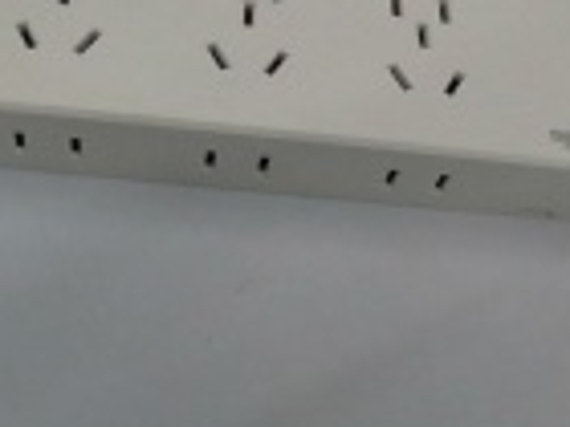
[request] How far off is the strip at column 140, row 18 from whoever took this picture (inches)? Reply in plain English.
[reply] The range from the camera to the strip at column 140, row 18 is 8.3 in.
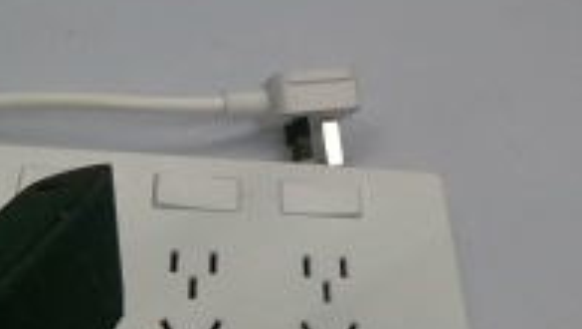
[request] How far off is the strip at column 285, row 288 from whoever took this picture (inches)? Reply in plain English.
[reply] The range from the camera to the strip at column 285, row 288 is 8.4 in.
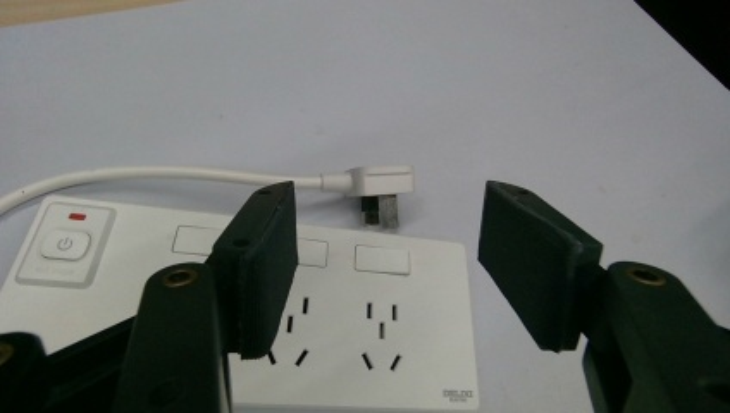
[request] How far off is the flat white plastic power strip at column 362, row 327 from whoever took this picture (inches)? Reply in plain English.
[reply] The range from the camera to the flat white plastic power strip at column 362, row 327 is 7.1 in.
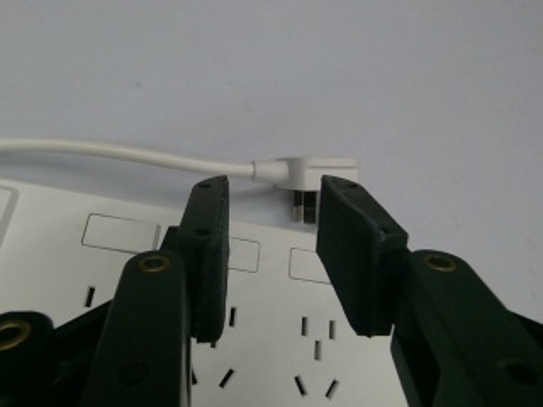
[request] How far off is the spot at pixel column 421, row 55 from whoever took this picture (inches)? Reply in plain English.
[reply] The range from the camera to the spot at pixel column 421, row 55 is 10.9 in.
